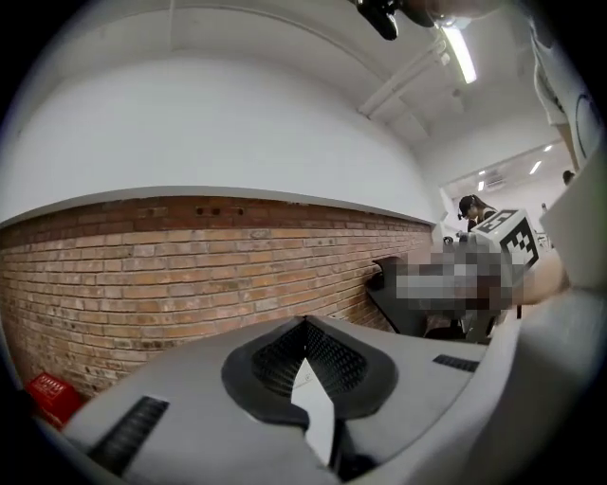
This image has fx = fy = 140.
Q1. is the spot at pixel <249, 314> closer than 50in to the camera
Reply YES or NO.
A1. YES

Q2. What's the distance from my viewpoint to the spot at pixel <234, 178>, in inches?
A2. 21.9in

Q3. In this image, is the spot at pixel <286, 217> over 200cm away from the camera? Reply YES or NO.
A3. NO

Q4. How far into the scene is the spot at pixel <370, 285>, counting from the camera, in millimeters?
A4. 905mm

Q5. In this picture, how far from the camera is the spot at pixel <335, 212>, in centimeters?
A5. 98.7cm

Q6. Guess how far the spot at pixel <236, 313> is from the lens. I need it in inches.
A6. 22.8in

